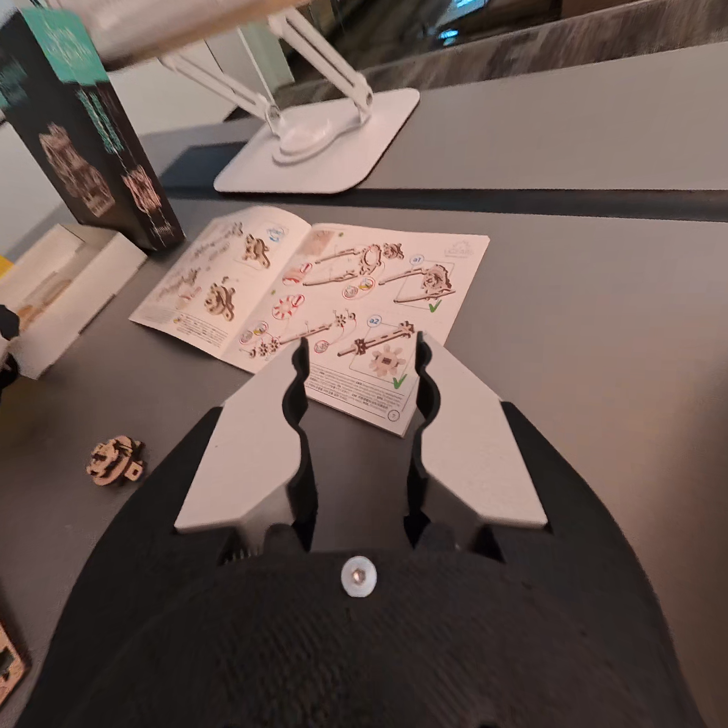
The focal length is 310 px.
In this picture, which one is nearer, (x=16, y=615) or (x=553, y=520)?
(x=553, y=520)

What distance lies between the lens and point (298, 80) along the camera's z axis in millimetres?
2762

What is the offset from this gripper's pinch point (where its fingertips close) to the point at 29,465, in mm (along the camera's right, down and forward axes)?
(-264, 94, 89)

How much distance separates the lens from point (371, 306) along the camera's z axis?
20.5cm

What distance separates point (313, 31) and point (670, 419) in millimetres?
344

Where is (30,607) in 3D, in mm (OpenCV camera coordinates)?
(-196, 143, 180)

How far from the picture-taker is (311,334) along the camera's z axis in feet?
0.689

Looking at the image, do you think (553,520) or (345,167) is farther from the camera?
(345,167)

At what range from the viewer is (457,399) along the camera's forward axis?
0.094m

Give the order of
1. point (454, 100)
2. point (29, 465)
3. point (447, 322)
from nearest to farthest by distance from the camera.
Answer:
point (447, 322) → point (29, 465) → point (454, 100)

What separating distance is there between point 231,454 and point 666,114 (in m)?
0.322

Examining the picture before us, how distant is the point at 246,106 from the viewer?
0.351 meters

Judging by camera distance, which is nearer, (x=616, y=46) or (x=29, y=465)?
(x=29, y=465)

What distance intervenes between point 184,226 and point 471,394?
1.302 ft

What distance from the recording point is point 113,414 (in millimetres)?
239

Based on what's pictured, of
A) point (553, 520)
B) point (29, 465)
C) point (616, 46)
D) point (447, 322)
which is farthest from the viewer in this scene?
point (616, 46)

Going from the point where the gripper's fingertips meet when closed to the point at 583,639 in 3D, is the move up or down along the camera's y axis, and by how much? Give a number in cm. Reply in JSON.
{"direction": "down", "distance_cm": 5.2}

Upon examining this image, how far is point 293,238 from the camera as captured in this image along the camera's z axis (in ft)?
0.864

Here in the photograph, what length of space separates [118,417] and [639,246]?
0.360 meters

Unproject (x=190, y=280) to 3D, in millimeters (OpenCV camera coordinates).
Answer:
(-152, -74, 268)

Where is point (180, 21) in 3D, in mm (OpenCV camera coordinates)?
(-119, -222, 198)

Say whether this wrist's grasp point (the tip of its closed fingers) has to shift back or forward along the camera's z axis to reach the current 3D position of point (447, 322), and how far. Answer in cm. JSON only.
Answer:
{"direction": "forward", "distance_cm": 2.6}

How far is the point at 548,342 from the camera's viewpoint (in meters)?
0.155

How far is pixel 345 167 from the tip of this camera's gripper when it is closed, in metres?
0.230

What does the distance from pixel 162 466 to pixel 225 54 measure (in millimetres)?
3791

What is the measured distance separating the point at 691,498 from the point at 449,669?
0.129 m

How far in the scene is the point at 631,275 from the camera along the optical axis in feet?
0.516
